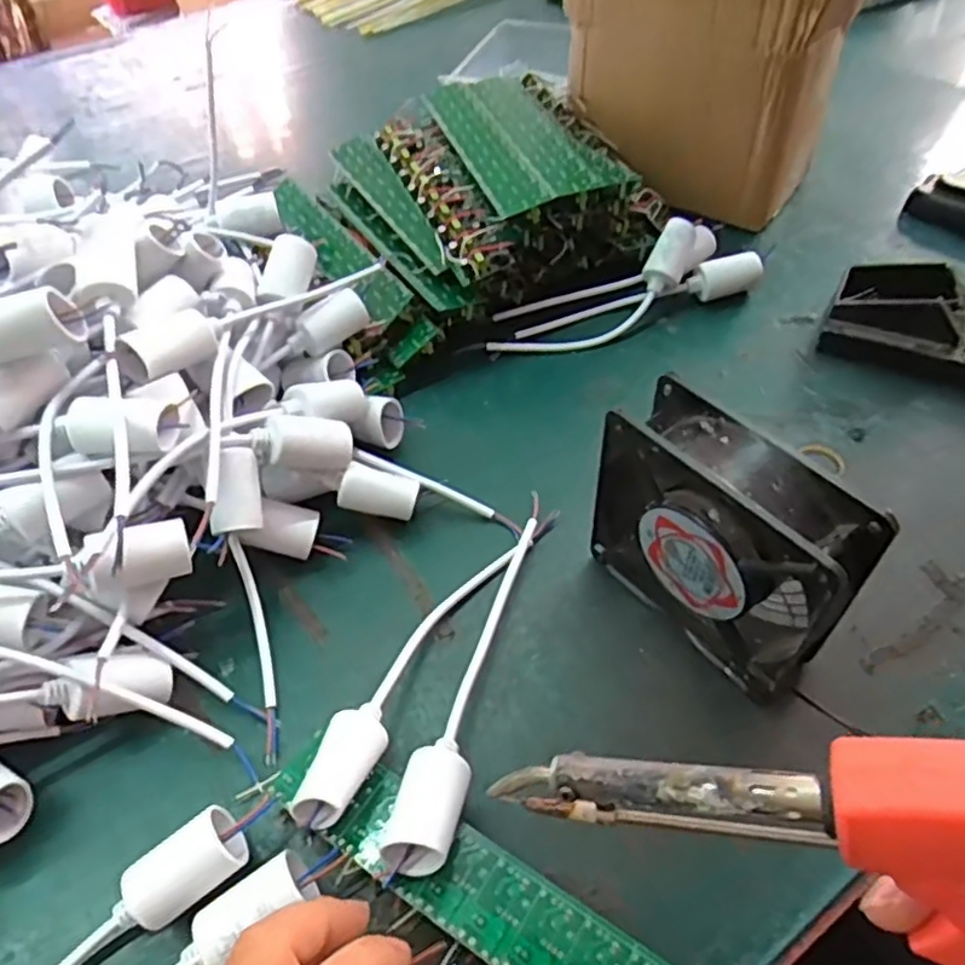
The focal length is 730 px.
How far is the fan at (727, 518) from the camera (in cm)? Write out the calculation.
Edges: (605, 419), (859, 591)
Real span ≈ 14.5 cm
Span in the image = sqrt((859 - 605)^2 + (591 - 419)^2) = 307 px
Depth = focal length * real span / span in the image = 730 * 14.5 / 307 = 34.5 cm
